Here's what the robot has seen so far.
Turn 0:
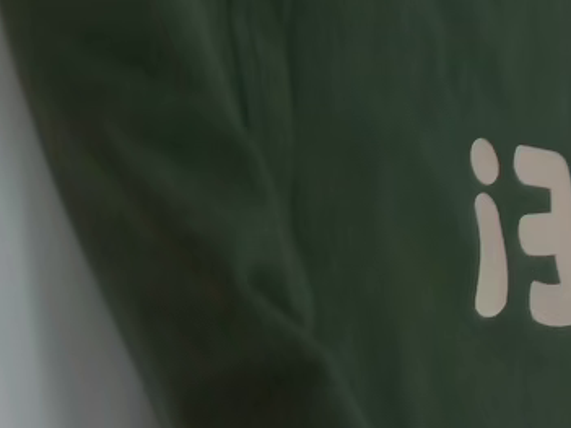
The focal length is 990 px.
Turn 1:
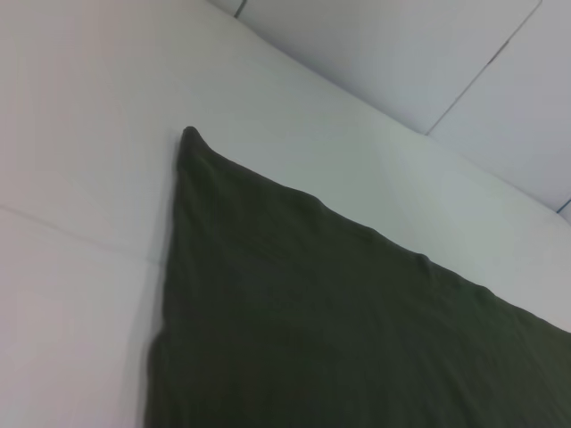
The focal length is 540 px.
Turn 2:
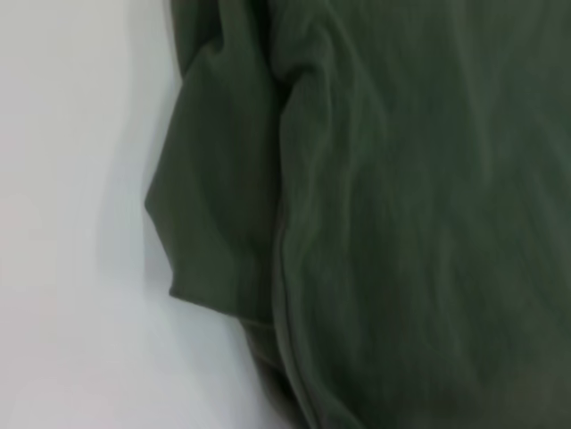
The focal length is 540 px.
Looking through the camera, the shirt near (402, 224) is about twenty-two centimetres away.
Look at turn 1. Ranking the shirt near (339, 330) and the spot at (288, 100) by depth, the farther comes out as the spot at (288, 100).
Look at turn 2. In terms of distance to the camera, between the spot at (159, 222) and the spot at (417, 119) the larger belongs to the spot at (417, 119).
